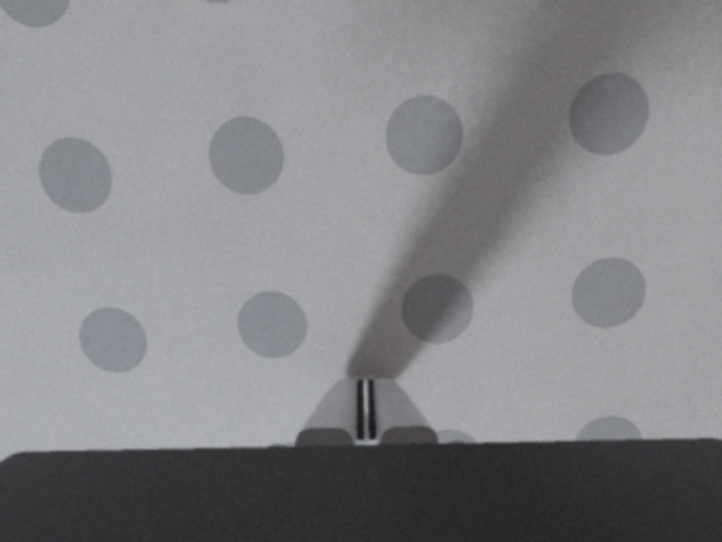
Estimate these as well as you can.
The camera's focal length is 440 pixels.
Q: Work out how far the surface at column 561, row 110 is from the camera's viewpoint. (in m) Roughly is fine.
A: 0.13 meters.
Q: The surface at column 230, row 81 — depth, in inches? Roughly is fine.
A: 5 inches.
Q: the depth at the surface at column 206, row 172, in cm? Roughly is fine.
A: 14 centimeters.
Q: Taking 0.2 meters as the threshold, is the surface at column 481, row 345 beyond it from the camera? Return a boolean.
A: False
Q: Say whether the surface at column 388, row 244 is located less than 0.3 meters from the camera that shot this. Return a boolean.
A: True
